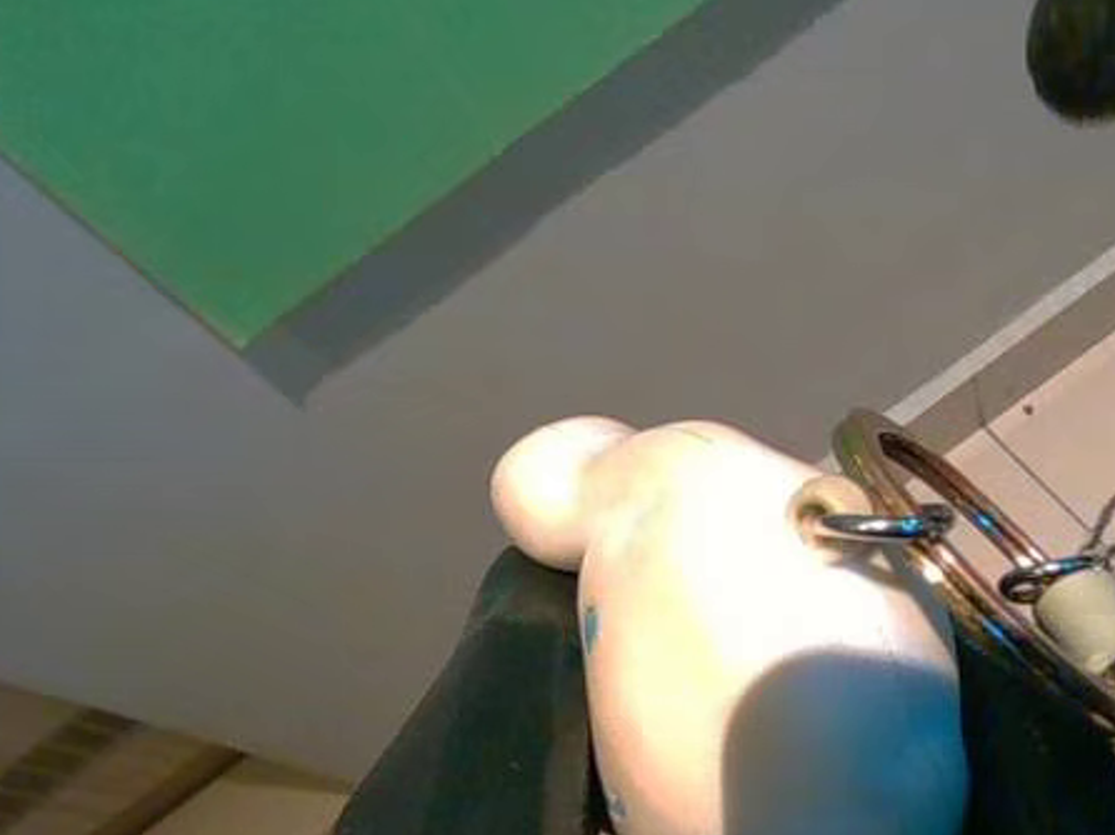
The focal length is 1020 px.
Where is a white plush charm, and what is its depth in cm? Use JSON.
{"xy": [773, 688], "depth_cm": 6.1}
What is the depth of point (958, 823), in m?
0.06
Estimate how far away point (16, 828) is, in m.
0.97
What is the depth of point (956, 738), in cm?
6.5
